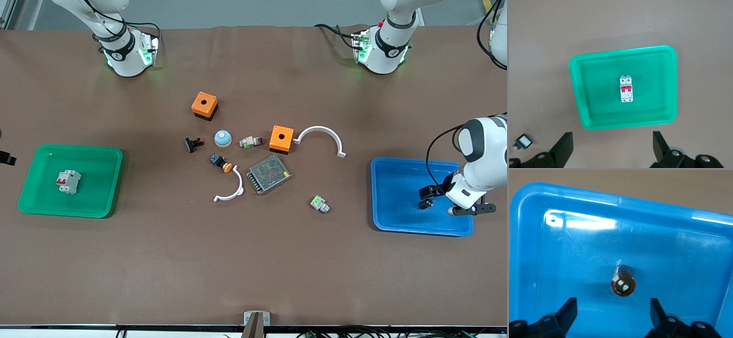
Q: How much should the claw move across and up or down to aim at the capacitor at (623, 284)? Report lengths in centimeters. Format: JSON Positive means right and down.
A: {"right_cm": 1.2, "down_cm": -2.8}
